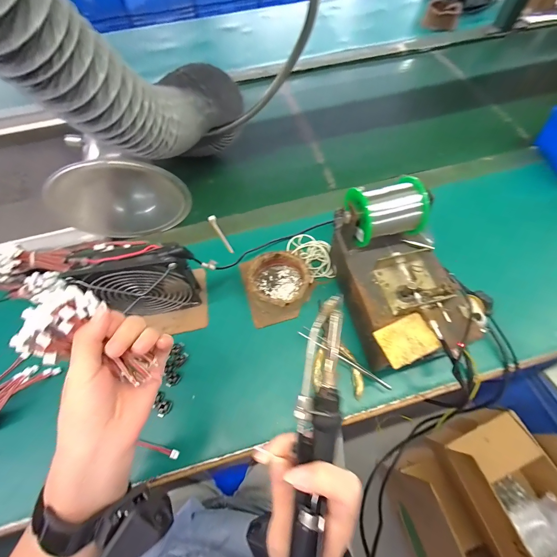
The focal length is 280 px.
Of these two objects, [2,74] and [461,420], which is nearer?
[2,74]

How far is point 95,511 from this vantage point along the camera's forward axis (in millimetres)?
210

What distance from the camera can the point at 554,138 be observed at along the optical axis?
50.1 centimetres

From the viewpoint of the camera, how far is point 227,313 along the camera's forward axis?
39.2 cm

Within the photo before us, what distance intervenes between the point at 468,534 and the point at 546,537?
0.202m

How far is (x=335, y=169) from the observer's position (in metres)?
0.535

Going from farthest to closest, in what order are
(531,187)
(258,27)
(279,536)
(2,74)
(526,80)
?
1. (258,27)
2. (526,80)
3. (531,187)
4. (2,74)
5. (279,536)

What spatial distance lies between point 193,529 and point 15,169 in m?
0.684

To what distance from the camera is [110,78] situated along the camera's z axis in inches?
10.12

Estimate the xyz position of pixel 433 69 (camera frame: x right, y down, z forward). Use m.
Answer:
(0.389, -0.523, 0.692)

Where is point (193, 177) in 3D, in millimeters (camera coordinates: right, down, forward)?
(-162, -193, 527)

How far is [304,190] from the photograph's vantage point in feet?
1.724

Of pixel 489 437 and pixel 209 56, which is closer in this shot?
pixel 489 437

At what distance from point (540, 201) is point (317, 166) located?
396 mm

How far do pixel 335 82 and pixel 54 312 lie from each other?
77.5 centimetres

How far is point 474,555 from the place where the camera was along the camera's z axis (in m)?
0.770

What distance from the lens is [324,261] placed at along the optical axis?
42.5cm

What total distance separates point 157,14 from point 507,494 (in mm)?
2970

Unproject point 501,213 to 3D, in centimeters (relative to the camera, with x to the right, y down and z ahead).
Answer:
(42.0, -12.2, 52.1)

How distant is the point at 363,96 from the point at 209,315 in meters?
0.660

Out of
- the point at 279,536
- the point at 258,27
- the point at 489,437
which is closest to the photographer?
the point at 279,536

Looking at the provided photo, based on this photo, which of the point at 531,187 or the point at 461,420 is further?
the point at 461,420

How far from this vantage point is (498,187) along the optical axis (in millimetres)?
520
